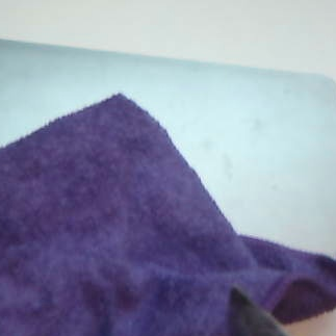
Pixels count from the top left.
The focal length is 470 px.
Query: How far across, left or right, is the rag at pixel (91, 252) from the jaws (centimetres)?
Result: right: 0.5 cm
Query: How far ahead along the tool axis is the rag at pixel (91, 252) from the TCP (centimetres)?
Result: 6.9 cm
